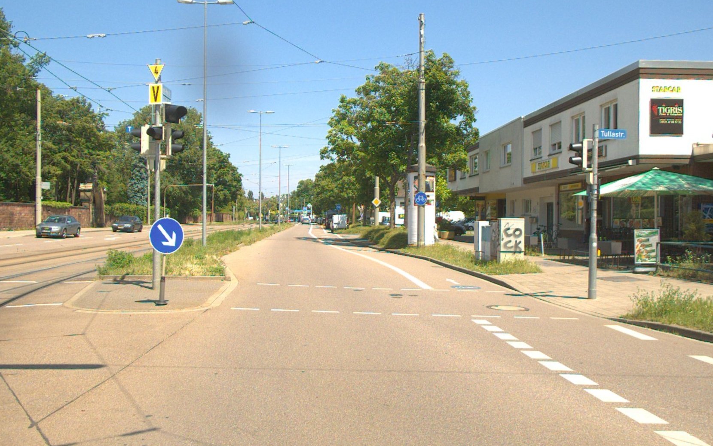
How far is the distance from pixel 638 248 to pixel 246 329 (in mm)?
13019

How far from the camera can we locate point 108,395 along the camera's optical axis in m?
6.11

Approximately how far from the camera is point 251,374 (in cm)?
703

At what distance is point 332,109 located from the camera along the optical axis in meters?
50.8

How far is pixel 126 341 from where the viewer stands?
28.6 feet

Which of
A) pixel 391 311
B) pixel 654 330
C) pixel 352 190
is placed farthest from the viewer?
pixel 352 190

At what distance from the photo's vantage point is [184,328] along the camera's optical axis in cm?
983

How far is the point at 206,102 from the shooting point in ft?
96.3

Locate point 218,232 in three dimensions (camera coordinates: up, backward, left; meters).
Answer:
(-0.54, -39.38, 7.85)

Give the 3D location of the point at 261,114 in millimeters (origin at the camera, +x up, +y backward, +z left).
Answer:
(8954, -59708, 8202)

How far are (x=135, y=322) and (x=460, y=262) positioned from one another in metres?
16.1

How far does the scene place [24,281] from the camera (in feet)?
55.3

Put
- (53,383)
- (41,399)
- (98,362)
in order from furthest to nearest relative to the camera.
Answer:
(98,362) → (53,383) → (41,399)

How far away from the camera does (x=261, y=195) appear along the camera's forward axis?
5989cm

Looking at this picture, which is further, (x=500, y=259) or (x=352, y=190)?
(x=352, y=190)

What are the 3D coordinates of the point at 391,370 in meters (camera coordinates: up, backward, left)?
(-1.50, -7.43, -0.37)

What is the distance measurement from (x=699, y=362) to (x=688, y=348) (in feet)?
3.87

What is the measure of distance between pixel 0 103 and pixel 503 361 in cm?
6591

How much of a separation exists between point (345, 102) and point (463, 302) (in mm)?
35997

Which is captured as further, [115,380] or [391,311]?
[391,311]

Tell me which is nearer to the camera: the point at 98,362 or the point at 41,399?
the point at 41,399

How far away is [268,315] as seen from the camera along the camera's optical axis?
37.7ft

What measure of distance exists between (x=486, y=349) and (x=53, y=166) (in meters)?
67.4
